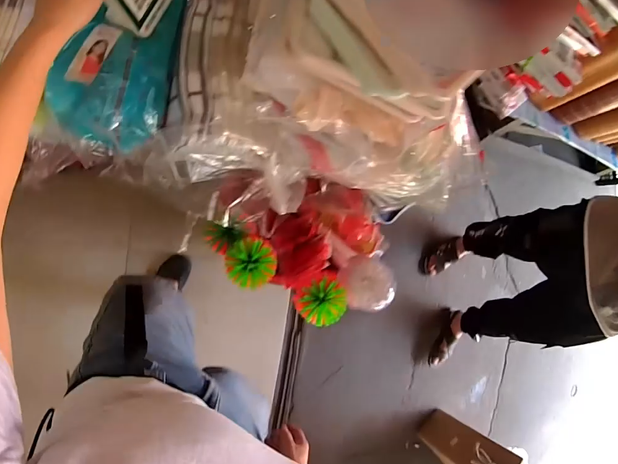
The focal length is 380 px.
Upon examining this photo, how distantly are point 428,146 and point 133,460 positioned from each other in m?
0.507

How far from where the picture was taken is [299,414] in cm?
131.1

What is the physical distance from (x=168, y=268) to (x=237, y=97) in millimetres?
915

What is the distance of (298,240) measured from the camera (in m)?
0.690

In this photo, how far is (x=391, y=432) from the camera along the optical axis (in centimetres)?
140.2

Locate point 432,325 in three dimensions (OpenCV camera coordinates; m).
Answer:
(0.518, 0.353, 1.462)

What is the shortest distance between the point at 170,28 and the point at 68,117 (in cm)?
17.3

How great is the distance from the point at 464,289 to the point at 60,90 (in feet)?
5.087

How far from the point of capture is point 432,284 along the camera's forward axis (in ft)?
4.788

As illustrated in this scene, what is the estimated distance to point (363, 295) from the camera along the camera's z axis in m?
0.606

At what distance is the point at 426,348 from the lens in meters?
1.443

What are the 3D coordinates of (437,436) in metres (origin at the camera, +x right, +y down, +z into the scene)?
(0.582, 0.781, 1.334)

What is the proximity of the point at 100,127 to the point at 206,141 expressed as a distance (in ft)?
0.417

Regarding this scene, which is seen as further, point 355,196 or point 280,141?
point 355,196

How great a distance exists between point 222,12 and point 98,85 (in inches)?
7.33

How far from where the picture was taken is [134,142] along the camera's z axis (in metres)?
0.415

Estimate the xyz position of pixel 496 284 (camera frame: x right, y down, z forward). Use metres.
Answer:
(0.876, 0.205, 1.584)

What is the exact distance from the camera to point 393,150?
505 mm

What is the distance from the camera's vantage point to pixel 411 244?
144.4 cm
